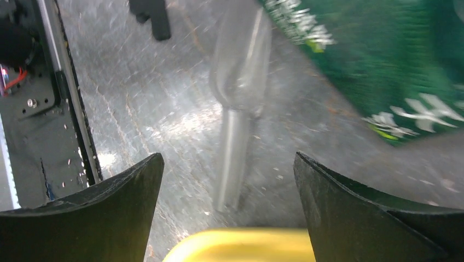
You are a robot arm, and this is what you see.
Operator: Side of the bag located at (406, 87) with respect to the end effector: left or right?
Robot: Right.
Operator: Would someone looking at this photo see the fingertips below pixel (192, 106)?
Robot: Yes.
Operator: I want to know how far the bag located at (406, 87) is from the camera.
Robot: About 161 mm.
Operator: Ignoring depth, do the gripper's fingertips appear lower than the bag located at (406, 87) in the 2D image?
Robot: Yes.
